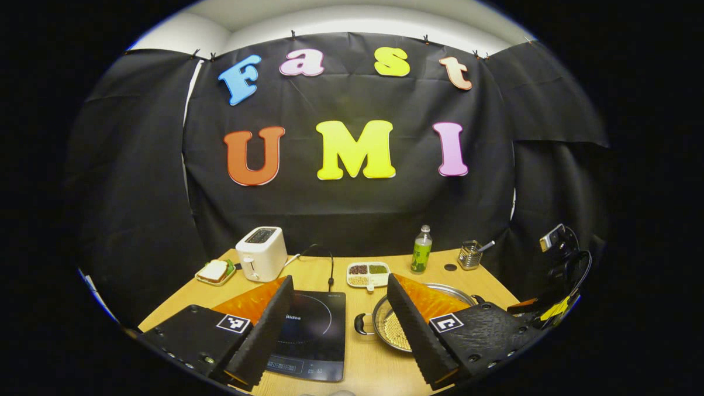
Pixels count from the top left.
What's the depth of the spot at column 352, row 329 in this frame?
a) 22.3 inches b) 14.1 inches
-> b)
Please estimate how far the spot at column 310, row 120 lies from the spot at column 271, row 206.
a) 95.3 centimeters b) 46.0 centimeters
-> b)
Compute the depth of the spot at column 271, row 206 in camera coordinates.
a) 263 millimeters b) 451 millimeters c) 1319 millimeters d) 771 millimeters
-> d)
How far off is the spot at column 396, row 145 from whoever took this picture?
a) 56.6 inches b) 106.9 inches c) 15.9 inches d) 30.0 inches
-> d)
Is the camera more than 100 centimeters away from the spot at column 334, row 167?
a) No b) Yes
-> a)
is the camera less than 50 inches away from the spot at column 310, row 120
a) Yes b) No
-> a)
